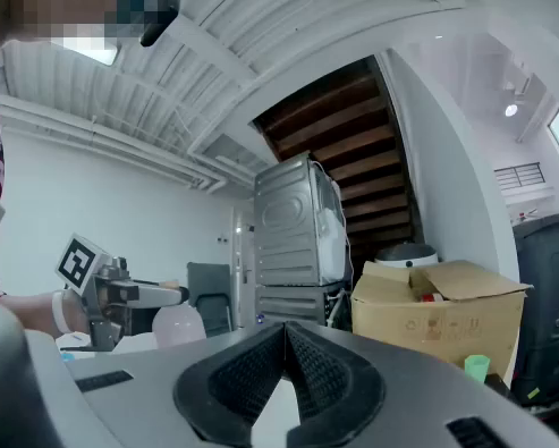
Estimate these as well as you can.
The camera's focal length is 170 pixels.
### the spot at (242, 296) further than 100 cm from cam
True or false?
true

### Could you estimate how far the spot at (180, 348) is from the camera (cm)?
Depth: 6.6 cm.

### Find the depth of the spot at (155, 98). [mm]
Roughly 1258 mm.

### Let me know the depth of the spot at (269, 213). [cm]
The camera is 113.0 cm from the spot at (269, 213).

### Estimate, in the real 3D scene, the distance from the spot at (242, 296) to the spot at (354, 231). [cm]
Close to 187.0 cm.

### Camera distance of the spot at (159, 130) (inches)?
I'd estimate 64.2 in.

